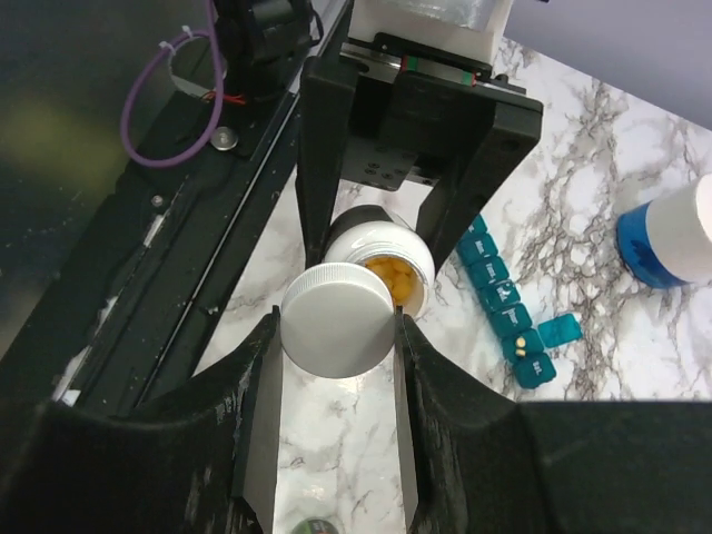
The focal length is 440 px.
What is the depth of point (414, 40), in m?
0.169
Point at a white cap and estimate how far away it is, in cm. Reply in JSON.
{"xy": [337, 328], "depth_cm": 14.1}
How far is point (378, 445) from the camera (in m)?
0.427
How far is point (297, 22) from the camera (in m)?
0.417
